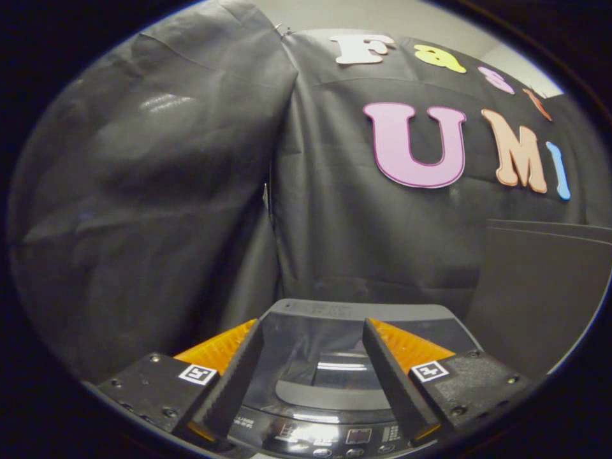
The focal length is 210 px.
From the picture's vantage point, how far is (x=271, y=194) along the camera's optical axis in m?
0.505

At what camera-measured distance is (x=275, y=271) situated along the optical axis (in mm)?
471

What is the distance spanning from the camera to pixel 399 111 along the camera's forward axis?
441 millimetres

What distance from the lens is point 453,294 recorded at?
39.6 centimetres

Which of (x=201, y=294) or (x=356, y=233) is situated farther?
(x=356, y=233)

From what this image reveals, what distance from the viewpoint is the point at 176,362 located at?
64 mm

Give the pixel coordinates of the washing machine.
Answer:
[344, 382]

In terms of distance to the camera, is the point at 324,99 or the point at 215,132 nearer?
the point at 215,132

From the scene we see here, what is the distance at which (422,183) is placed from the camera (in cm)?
43.9

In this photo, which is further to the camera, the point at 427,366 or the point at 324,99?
the point at 324,99

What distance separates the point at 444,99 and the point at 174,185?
0.708 meters

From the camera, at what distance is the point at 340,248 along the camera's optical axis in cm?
48.6

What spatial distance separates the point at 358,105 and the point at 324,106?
0.313ft

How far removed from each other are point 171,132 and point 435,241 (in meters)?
0.567

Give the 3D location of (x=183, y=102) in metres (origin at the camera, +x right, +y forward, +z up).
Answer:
(-0.191, 0.219, 0.224)

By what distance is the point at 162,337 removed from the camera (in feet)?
0.672

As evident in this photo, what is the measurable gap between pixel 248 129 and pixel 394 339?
0.448 meters

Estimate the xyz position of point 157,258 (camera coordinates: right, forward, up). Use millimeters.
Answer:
(-196, 221, -41)

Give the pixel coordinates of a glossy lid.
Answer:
(325, 357)
